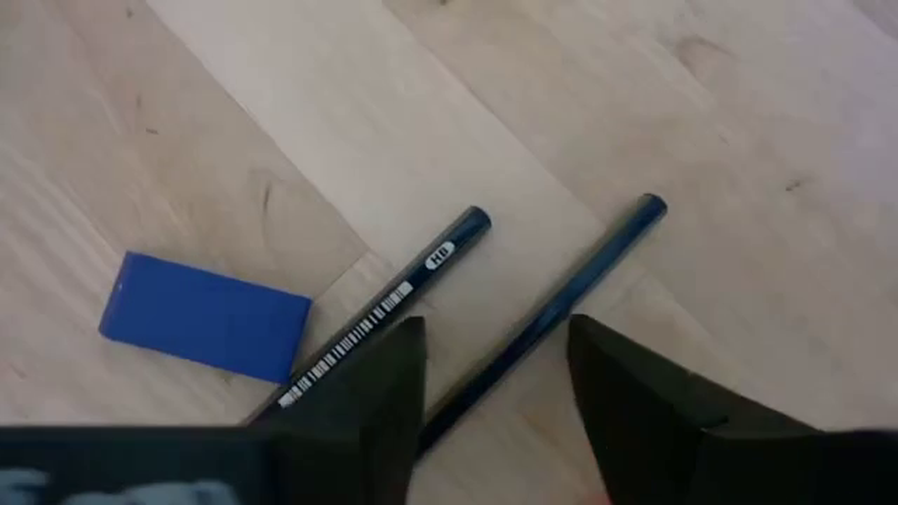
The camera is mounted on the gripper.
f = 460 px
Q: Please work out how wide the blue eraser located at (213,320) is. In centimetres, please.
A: 1.9 cm
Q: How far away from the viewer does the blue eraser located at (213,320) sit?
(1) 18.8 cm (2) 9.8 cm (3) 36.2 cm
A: (2) 9.8 cm
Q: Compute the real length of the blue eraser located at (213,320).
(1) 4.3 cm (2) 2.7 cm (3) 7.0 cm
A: (1) 4.3 cm
